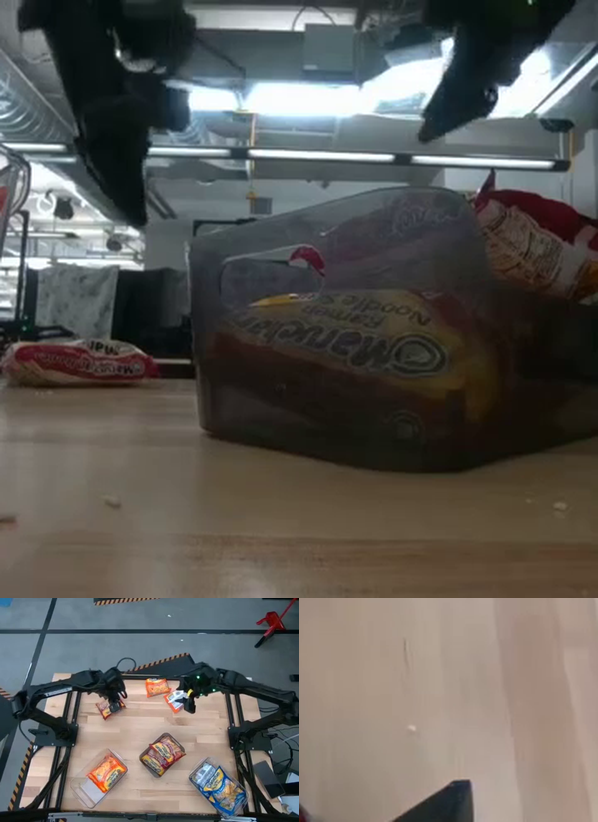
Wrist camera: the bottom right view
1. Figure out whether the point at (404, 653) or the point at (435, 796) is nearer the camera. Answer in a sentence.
Between the point at (435, 796) and the point at (404, 653), the one closer to the camera is the point at (435, 796).
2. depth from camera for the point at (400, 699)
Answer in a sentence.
The estimated depth of the point at (400, 699) from the camera is 38.6 centimetres.
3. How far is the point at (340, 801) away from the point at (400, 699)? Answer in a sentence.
From the point at (340, 801) to the point at (400, 699) it is 8.5 centimetres.
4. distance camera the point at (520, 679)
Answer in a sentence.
In this image, the depth of the point at (520, 679) is roughly 38.1 centimetres.
